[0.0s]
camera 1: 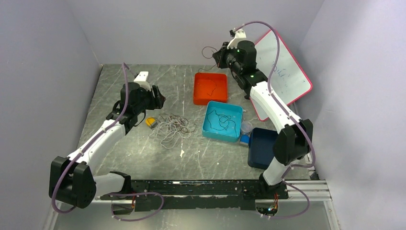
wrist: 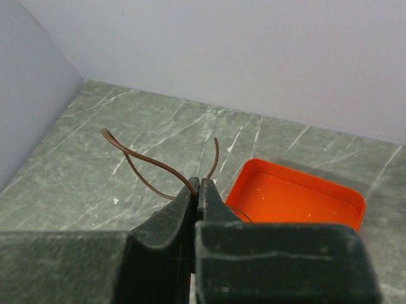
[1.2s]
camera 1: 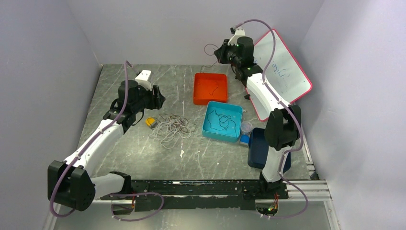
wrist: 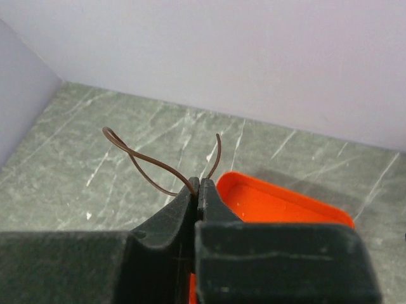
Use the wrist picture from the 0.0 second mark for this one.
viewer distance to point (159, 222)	0.09 m
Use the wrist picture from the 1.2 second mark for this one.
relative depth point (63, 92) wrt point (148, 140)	0.18 m
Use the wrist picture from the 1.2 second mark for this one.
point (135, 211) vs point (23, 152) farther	point (23, 152)
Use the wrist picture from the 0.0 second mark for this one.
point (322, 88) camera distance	0.42 m
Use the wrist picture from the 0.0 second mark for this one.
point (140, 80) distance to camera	0.67 m
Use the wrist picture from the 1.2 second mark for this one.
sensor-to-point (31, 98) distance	0.72 m
